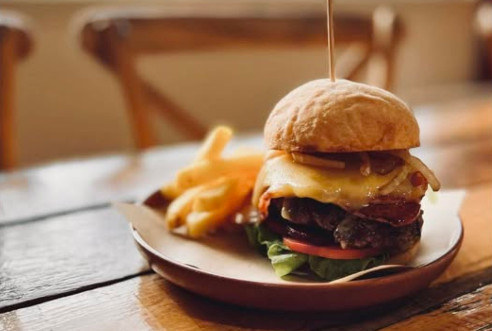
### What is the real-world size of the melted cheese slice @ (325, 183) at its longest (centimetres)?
10.9cm.

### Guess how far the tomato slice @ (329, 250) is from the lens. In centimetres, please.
60.8cm.

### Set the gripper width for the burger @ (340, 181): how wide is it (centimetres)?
11.6cm.

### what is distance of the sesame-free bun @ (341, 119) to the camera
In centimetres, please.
60.2cm.

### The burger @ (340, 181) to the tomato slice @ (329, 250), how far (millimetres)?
46mm.

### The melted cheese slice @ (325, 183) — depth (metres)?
0.610m.

